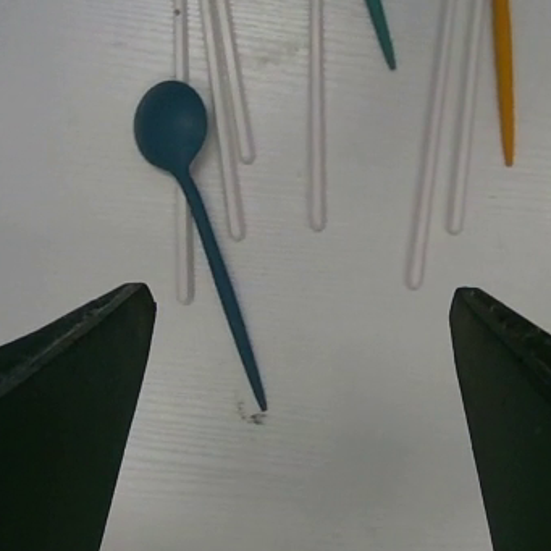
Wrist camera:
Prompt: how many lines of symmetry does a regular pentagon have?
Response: a regular pentagon has five lines of symmetry.

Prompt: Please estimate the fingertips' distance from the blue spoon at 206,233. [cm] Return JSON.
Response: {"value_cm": 17.9}

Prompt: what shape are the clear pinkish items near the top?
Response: long thin sticks with rounded ends

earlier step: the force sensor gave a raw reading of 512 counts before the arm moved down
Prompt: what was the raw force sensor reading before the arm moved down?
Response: 512 counts

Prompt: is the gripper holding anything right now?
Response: no, nothing

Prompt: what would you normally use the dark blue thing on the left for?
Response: it's normally used for stirring or scooping food and drinks.

